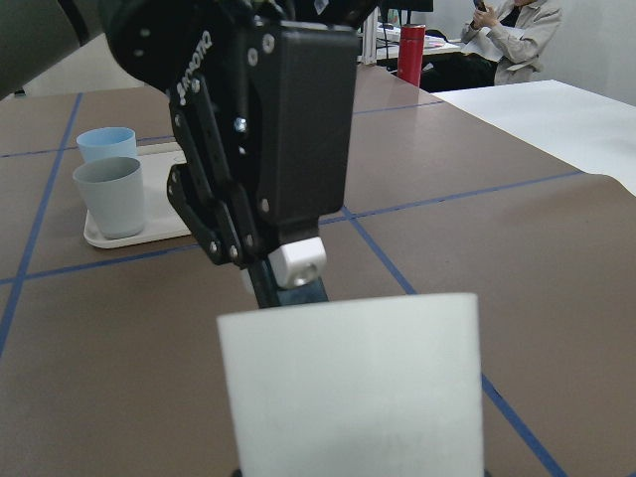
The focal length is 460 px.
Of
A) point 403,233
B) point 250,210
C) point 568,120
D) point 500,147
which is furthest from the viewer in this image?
point 568,120

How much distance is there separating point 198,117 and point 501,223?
0.50 metres

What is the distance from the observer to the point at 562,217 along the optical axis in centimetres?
60.9

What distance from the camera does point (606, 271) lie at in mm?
508

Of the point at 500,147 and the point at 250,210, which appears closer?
the point at 250,210

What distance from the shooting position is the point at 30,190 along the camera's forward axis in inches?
27.43

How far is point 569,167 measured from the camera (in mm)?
740

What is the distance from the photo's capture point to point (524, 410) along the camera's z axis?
0.36 metres

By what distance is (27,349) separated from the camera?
16.60 inches

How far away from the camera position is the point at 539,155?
2.562 feet

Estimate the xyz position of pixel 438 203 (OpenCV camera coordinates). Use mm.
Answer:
(168, -47, 645)

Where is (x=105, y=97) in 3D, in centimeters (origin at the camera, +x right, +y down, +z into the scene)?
(-51.6, -33.7, 111.0)

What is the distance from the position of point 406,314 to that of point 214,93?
11.7cm

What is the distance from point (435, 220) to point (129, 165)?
0.40 metres

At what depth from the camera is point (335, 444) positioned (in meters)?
0.12

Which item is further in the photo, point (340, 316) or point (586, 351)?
point (586, 351)

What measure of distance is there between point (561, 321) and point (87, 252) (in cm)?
52.8

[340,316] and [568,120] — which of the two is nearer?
[340,316]

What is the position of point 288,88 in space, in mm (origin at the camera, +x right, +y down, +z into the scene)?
(-10, -49, 151)

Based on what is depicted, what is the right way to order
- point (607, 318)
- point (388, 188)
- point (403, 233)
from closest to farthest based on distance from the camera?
point (607, 318) < point (403, 233) < point (388, 188)

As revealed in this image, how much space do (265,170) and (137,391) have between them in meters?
0.29

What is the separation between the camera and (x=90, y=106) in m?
1.05

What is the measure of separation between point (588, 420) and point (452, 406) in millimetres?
297
